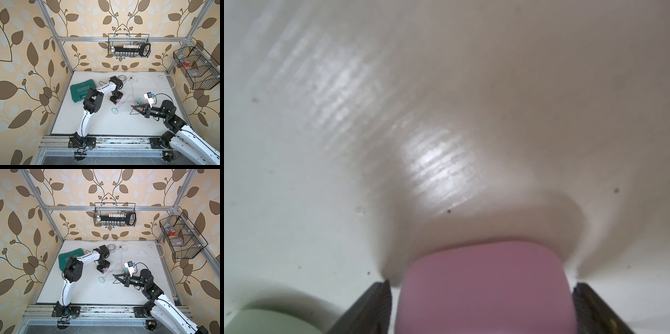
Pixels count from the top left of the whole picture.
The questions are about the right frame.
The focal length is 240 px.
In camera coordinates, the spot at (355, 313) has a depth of 8.2cm.
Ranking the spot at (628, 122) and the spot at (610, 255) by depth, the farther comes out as the spot at (610, 255).
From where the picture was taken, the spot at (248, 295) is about 11.9cm away.
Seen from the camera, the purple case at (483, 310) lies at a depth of 6.9cm.
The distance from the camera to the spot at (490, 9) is 4.4cm.
